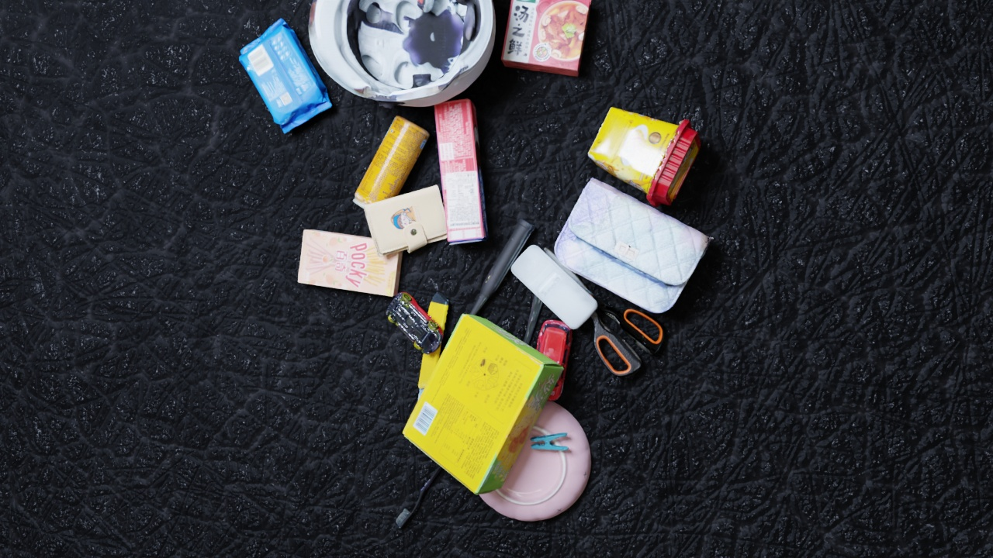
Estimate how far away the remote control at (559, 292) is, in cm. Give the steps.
Edges: (521, 253), (589, 318)
Real size parallel to the image plane ≈ 13.8 cm
Size in pixels = √((589 - 521)² + (318 - 253)²) = 94 px
Focal length ≈ 710 px
Distance from the camera = focal length × real size / size in pixels = 710 × 13.8 / 94 = 104.2 cm
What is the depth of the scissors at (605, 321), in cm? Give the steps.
Edges: (544, 250), (663, 329)
Real size parallel to the image plane ≈ 21.1 cm
Size in pixels = √((663 - 544)² + (329 - 250)²) = 143 px
Distance from the camera = focal length × real size / size in pixels = 710 × 21.1 / 143 = 104.8 cm
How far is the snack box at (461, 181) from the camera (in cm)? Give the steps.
Edges: (453, 100), (467, 242)
Real size parallel to the image plane ≈ 21.3 cm
Size in pixels = √((467 - 453)² + (242 - 100)²) = 143 px
Distance from the camera = focal length × real size / size in pixels = 710 × 21.3 / 143 = 105.8 cm
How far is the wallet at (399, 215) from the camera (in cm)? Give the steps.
Edges: (370, 233), (444, 212)
Real size parallel to the image plane ≈ 11.5 cm
Size in pixels = √((444 - 370)² + (233 - 212)²) = 77 px
Distance from the camera = focal length × real size / size in pixels = 710 × 11.5 / 77 = 106.0 cm
